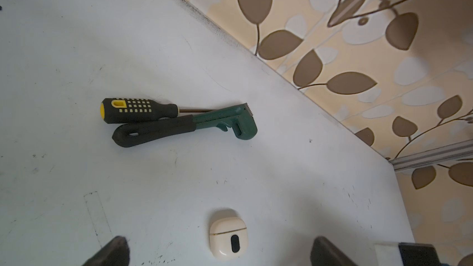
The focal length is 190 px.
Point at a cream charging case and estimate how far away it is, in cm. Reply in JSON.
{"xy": [229, 243], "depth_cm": 23.0}
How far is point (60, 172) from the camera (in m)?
0.188
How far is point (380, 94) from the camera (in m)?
0.505
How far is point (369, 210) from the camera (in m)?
0.477
